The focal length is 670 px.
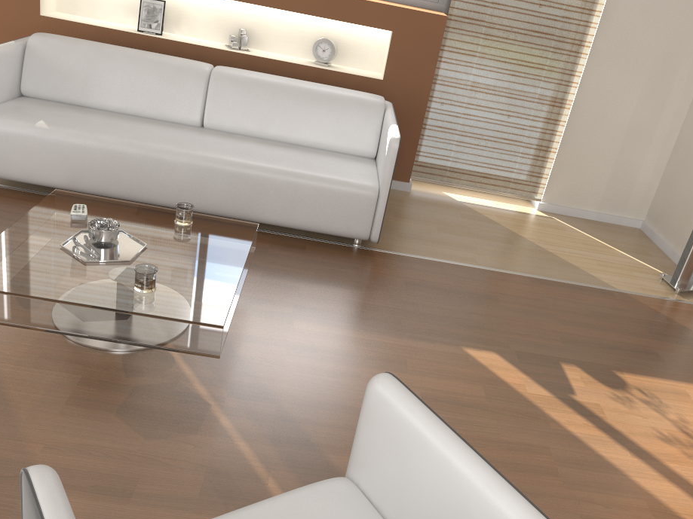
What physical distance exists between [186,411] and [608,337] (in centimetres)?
211

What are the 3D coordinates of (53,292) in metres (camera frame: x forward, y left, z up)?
(2.20, 0.96, -0.11)

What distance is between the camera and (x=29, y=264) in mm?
2336

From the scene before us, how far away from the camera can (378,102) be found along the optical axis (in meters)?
4.00

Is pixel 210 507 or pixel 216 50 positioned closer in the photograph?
pixel 210 507

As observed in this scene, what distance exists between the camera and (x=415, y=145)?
15.2 ft

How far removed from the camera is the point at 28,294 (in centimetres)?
216

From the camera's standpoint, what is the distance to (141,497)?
189 cm

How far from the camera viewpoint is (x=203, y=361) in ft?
8.24

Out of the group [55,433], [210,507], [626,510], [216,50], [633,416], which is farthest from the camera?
[216,50]

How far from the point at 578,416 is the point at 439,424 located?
1.50m

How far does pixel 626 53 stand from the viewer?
4.45 metres

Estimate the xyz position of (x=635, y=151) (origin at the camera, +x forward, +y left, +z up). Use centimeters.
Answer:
(474, -206, 77)

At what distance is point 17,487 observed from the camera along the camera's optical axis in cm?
184

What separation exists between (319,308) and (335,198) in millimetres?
749

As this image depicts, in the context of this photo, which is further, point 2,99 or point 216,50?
point 216,50

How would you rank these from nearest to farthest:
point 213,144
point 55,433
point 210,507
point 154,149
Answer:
1. point 210,507
2. point 55,433
3. point 154,149
4. point 213,144

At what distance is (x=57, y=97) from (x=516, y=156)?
3.01m

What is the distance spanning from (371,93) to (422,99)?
35cm

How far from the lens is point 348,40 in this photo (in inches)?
180

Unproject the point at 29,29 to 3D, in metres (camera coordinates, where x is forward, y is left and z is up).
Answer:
(4.34, 2.05, 1.49)

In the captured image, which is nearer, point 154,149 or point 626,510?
point 626,510

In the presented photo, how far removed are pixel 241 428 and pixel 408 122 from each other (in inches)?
114
